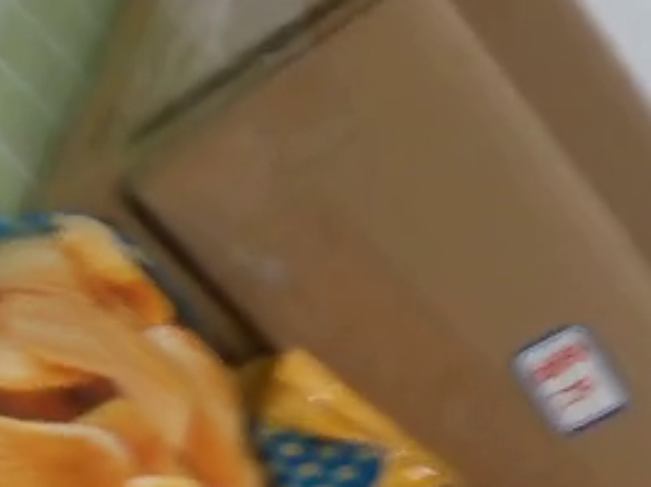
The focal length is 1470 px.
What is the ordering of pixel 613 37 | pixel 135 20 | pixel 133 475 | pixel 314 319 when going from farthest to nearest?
1. pixel 613 37
2. pixel 135 20
3. pixel 314 319
4. pixel 133 475

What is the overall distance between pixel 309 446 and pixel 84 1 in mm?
245

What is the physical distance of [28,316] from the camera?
1.157ft

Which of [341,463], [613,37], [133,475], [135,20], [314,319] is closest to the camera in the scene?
[133,475]

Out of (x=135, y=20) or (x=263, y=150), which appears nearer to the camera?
(x=263, y=150)

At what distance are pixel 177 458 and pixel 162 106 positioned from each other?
0.133 metres

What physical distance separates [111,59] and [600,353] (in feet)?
0.684

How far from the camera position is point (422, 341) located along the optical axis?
45.7cm

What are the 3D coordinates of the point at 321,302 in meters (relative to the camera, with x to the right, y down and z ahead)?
(-0.001, 0.018, 0.451)

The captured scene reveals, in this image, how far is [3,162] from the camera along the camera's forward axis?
47.3 centimetres

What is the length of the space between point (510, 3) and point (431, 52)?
0.227 m

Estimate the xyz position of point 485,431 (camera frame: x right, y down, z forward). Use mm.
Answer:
(51, 61, 475)

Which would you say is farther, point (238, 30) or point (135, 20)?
point (135, 20)

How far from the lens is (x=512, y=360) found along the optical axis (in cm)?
46.0

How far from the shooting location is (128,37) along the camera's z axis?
54.2 centimetres

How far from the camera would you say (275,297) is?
45.1 cm

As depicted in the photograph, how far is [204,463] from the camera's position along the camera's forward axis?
1.197ft

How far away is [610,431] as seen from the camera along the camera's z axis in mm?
472

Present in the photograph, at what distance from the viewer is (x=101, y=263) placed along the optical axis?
0.403m

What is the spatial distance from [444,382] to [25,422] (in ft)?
0.572

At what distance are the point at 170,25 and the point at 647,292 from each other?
18.7 centimetres

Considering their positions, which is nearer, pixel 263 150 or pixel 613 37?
pixel 263 150

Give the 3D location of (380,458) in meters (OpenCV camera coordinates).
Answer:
(0.016, 0.061, 0.419)
